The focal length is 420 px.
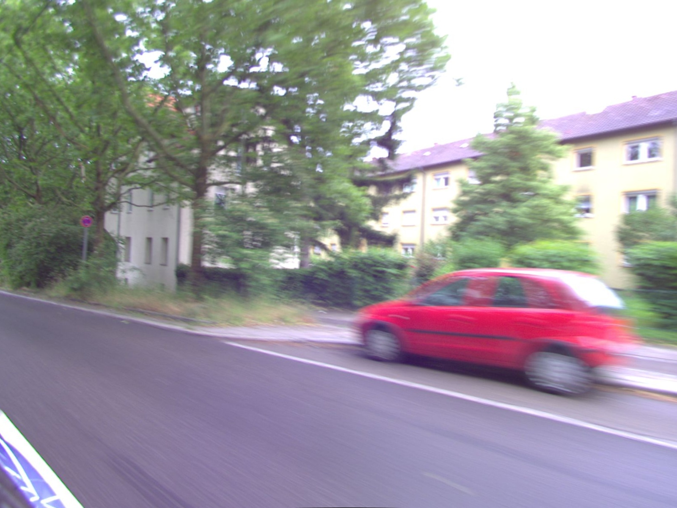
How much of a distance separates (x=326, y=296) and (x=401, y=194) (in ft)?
18.7

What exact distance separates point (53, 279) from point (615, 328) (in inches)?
806

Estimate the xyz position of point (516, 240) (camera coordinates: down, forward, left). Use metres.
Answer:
(-0.45, 14.15, -6.03)

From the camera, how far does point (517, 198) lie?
649 inches

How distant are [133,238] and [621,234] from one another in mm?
29275

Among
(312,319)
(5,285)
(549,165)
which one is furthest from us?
(5,285)

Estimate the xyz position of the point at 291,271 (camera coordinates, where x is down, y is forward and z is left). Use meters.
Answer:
(0.69, 17.02, 1.87)

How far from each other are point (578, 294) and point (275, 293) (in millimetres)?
8326

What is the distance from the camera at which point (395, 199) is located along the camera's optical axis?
2291cm

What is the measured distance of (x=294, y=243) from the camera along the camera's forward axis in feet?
37.7

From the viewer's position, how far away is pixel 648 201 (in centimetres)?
2242

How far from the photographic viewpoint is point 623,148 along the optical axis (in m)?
23.1

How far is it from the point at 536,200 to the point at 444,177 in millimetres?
20750

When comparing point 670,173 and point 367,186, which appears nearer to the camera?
point 367,186

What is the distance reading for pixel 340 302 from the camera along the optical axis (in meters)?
17.9

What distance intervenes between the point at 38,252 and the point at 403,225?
26020 millimetres

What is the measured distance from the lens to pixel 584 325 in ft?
14.9

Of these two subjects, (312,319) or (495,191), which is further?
(495,191)

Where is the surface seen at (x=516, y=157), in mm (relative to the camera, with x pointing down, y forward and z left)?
(-3661, 16331, -6982)

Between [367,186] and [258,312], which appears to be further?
[367,186]

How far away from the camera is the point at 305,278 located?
16.7 m

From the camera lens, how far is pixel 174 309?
10535 millimetres

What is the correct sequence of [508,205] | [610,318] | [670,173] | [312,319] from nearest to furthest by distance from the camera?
[610,318]
[312,319]
[508,205]
[670,173]
